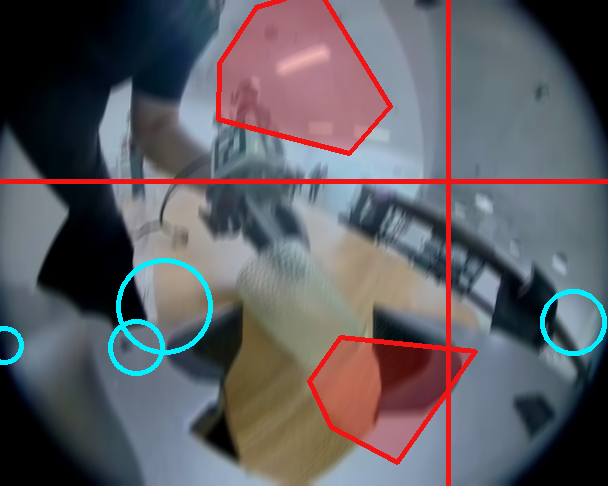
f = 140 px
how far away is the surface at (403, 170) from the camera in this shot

It's roughly 3821 millimeters from the lens.

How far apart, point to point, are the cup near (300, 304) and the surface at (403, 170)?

5408 millimeters or so.

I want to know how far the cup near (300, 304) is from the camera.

Close to 110 millimeters.

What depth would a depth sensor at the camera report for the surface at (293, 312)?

It's about 108 millimeters away.

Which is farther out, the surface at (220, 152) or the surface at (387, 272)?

That would be the surface at (387, 272).

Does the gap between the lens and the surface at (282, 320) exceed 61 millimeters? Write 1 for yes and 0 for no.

1

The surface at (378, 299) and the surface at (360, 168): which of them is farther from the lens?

The more distant is the surface at (360, 168).

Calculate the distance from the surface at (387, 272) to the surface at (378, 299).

My estimate is 169 millimeters.

